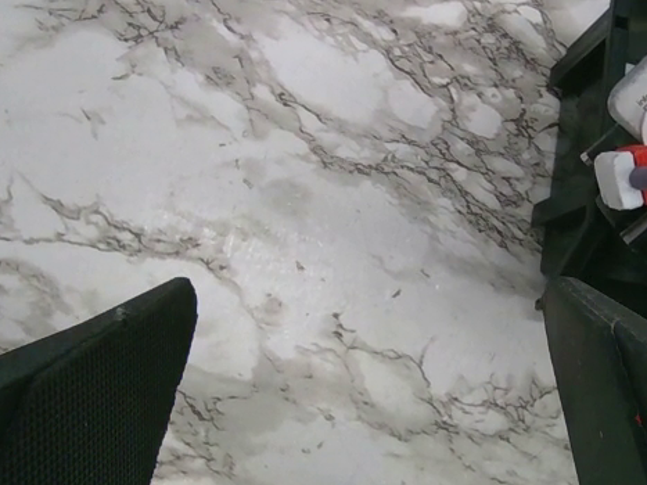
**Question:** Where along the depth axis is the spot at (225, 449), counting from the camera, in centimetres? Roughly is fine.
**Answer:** about 32cm

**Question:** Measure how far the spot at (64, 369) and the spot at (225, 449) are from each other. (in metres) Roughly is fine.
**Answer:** about 0.24m

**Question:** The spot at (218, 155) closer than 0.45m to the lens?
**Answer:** yes

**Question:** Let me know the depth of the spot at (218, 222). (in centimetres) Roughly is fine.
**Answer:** about 33cm

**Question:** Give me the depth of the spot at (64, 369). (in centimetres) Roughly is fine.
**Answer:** about 10cm

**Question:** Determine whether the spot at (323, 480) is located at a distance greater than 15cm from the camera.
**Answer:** yes

